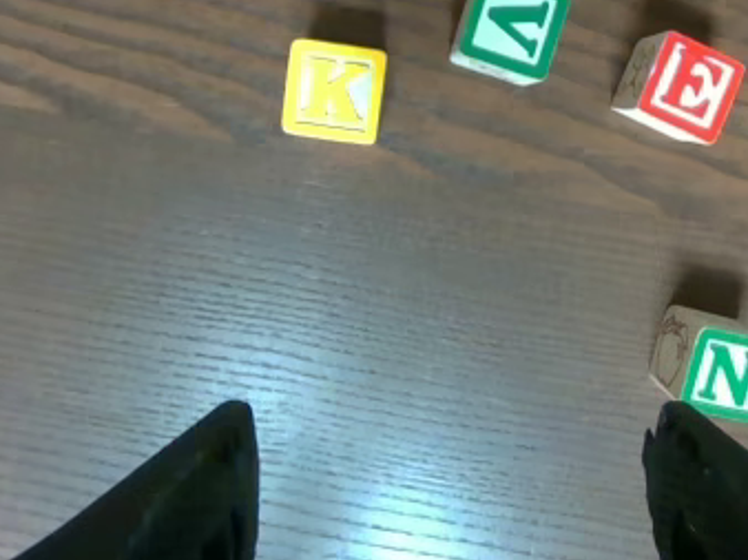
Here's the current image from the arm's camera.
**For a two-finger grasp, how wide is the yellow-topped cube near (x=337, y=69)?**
0.031 m.

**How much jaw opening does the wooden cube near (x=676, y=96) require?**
0.037 m.

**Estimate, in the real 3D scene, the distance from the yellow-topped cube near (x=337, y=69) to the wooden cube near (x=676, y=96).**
0.112 m.

